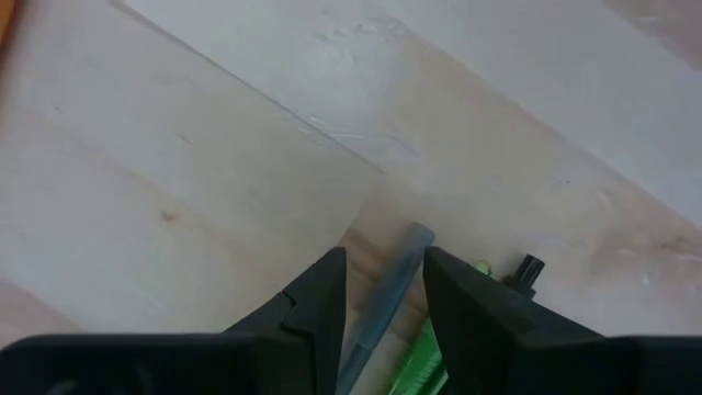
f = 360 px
(1) State the distance between the gripper fingertips and the grey pen at (386, 294). In inches, please.
Solution: 0.6 inches
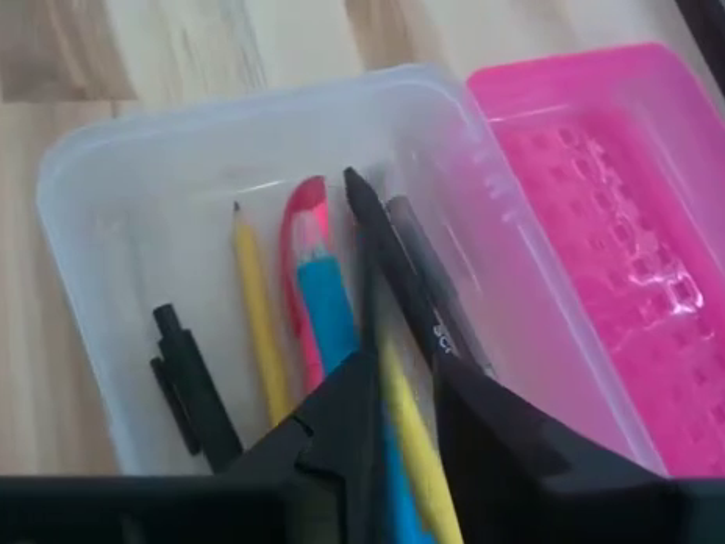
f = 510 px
(2) State the distance between the gripper fingertips and the yellow pencil at (403, 422). In inches, please.
Solution: 1.8 inches
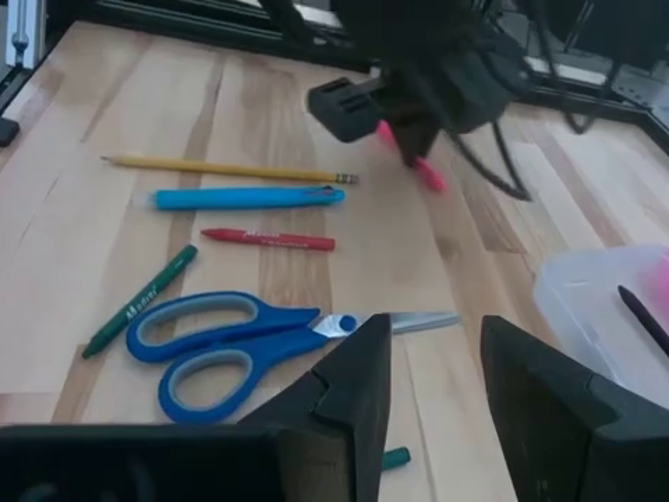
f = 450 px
(3) State the distance between the gripper fingertips and the yellow pencil at (226, 170). In inches, please.
Solution: 11.4 inches
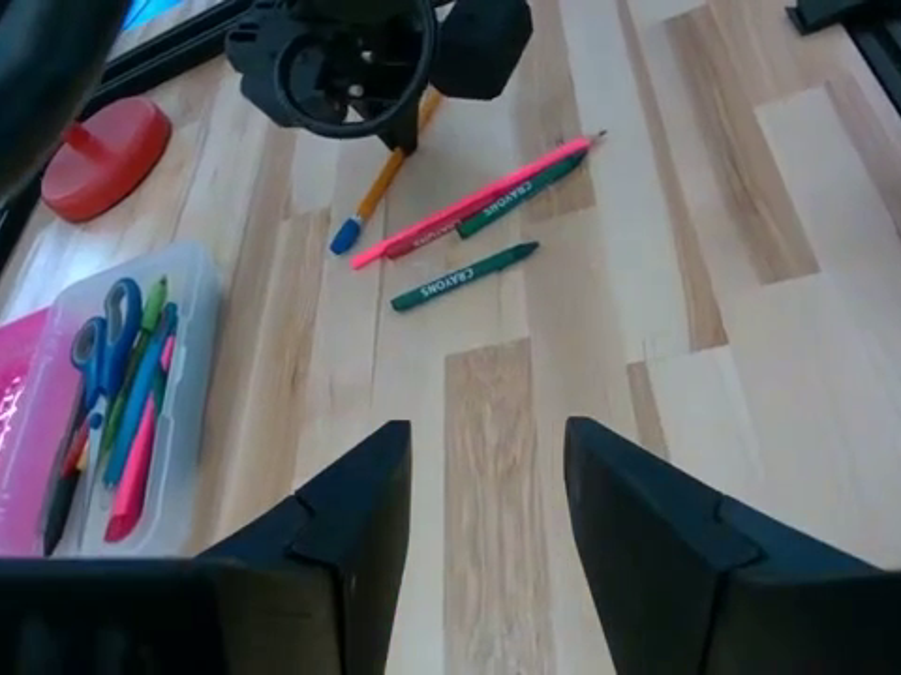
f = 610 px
(4) State the distance between the gripper fingertips and the short green crayon at (464, 278). In inches, please.
Solution: 9.3 inches
